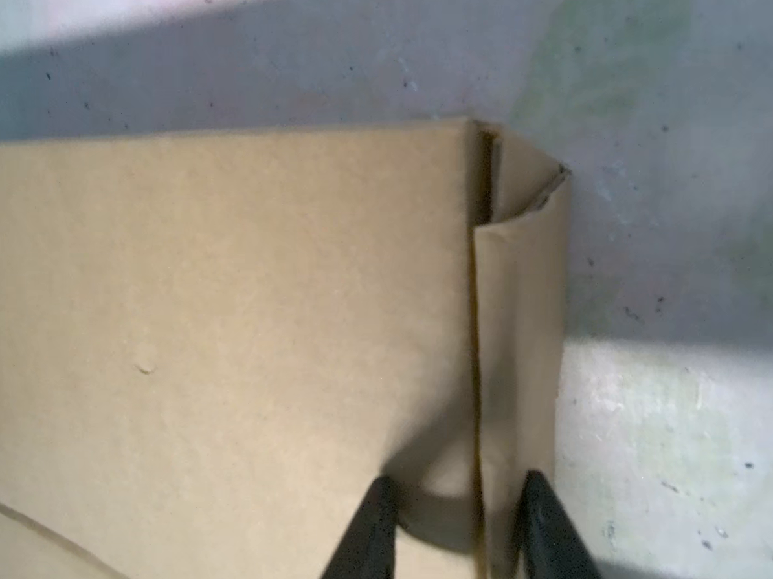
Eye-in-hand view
Question: how far left or right do the fingers have to go to be in line with the cardboard seen at column 215, row 314
A: 5.5 cm to the right
B: 5.5 cm to the left
Answer: B: 5.5 cm to the left

Question: What's the along-axis gap between the gripper tips and the cardboard seen at column 215, row 314?
A: 4.4 cm
B: 2.5 cm
Answer: B: 2.5 cm

Question: how far up or down should you move the gripper, in its own frame, to line up on the cardboard seen at column 215, row 314?
A: 2.7 cm up
B: 2.7 cm down
Answer: A: 2.7 cm up

